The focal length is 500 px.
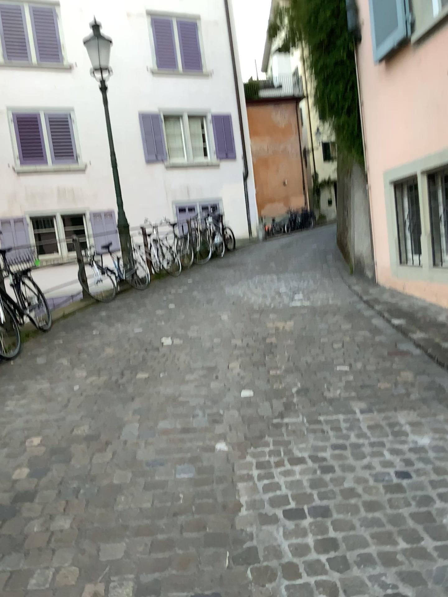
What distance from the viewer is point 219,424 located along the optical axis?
2895 millimetres

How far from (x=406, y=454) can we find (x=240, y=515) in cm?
89

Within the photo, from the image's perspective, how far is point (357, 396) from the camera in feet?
10.2

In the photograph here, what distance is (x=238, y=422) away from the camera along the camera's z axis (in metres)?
2.91

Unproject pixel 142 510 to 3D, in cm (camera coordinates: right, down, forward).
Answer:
(-35, 94, 214)

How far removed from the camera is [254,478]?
2314 mm

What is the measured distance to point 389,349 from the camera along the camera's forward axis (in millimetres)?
3895

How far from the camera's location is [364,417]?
2812mm

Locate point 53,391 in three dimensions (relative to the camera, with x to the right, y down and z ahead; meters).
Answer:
(-1.22, 0.72, 3.58)

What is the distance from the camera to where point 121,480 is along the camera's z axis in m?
2.37

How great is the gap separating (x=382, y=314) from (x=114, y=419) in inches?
115

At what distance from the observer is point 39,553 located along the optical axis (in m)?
1.94

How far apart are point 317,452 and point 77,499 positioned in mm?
1163

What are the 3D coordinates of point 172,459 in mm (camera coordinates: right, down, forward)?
(-256, 853, 2531)

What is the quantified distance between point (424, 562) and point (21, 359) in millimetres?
3719

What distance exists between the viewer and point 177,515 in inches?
82.4

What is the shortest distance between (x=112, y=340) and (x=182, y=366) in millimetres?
1179

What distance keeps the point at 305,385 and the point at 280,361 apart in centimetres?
55
